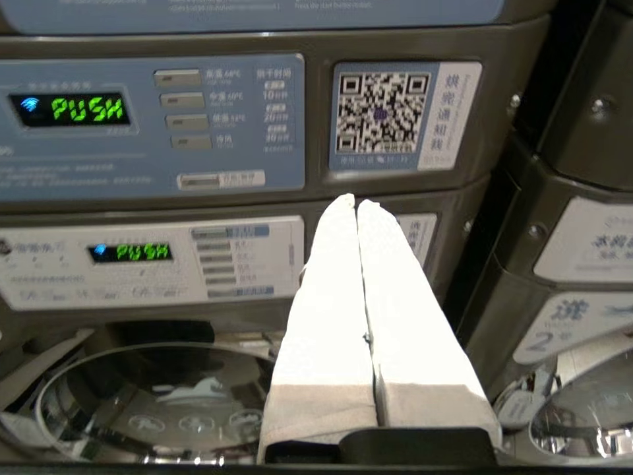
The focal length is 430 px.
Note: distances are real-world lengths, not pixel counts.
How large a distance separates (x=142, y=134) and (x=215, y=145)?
0.157ft

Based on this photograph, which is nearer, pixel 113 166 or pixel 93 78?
pixel 93 78

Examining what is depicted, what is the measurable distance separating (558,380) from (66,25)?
0.68m

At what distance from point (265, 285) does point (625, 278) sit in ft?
1.21

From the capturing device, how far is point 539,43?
0.983ft

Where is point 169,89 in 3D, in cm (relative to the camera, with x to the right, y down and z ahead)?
(-9.1, -9.1, 26.7)

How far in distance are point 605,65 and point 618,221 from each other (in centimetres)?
14.7

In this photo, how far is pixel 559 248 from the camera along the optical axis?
420 mm

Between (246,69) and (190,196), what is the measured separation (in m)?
0.11

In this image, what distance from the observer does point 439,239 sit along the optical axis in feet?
1.32

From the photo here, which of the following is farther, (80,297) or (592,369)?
(592,369)

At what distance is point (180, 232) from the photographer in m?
0.35

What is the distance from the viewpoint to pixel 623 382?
2.111 feet

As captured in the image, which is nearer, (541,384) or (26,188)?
(26,188)

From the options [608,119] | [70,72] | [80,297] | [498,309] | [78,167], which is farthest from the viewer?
[498,309]

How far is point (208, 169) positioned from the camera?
1.017ft

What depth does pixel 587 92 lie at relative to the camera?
0.33 m

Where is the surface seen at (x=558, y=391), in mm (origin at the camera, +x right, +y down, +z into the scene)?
(362, 231, 640)

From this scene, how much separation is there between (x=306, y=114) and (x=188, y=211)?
0.12 metres

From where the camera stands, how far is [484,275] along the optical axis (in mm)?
516

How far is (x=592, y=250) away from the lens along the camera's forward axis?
0.41 meters

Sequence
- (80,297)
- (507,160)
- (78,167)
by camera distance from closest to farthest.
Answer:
(78,167) → (80,297) → (507,160)

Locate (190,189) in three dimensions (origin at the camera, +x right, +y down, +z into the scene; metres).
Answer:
(-0.093, -0.035, 0.321)
